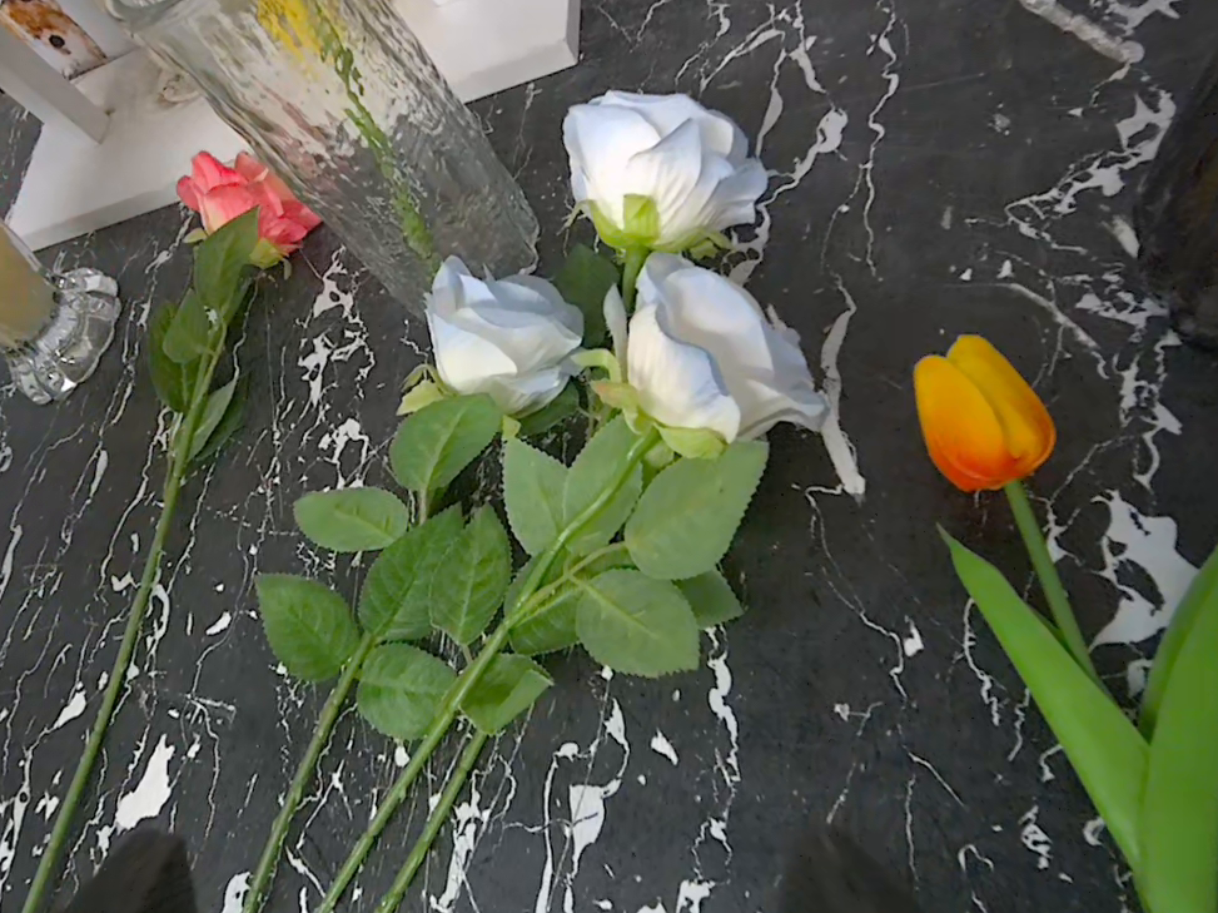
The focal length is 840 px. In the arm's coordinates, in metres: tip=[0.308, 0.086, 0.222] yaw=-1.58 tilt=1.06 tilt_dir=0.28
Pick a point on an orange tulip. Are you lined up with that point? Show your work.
Orange tulip: pixel (983, 408)
Going straight down, the gripper lands at: (807, 901)
Gap right in the image ≈ 0.079 m
Gap up in the image ≈ 0.121 m
Image right, in the arm's axes = (cos(yaw), sin(yaw)) = (cos(-1.58), sin(-1.58)) = (-0.009, -1.000)
Image up, in the arm's axes = (-sin(yaw), cos(yaw)) = (1.000, -0.009)
Move = gap right × image right + gap up × image up = 0.079 × (-0.009, -1.000) + 0.121 × (1.000, -0.009) = (0.120, -0.080) m
Target = tip + move = (0.308, 0.086) + (0.120, -0.080) = (0.428, 0.006) m
Length of the move = √(0.120² + (-0.080)²) = 0.144 m
Lined up (within 0.02 m)? 0.144 ≥ 0.02, so no
